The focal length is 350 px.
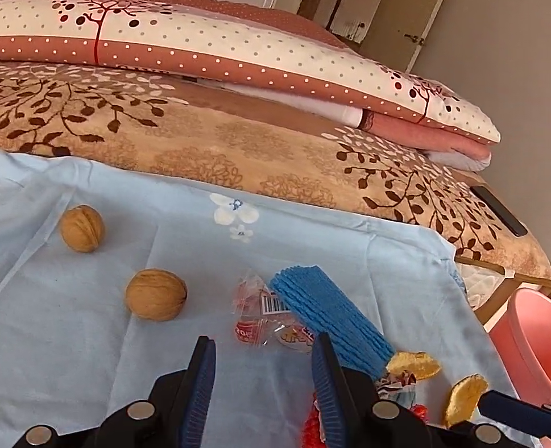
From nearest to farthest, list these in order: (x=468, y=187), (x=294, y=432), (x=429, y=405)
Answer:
(x=294, y=432) → (x=429, y=405) → (x=468, y=187)

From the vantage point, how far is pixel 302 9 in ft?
9.724

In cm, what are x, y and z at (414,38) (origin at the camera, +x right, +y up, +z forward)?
(107.5, 145.3, 229.6)

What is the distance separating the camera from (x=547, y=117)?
1271 mm

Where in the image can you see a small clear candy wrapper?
[262,318]

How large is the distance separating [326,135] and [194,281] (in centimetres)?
38.1

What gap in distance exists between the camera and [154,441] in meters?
0.065

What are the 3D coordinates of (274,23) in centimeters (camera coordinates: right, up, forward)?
(0.2, 82.2, 126.6)

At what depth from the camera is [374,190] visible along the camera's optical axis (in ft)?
1.562

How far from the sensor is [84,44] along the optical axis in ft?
1.527

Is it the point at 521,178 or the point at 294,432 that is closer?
the point at 294,432

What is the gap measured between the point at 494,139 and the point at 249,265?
0.694 meters

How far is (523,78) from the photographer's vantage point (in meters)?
1.412

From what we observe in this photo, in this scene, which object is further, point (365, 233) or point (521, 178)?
point (521, 178)

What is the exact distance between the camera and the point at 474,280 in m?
0.571

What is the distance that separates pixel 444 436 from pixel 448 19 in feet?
9.108

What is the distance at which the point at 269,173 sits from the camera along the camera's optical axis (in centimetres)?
42.0

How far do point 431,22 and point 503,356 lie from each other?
265.5cm
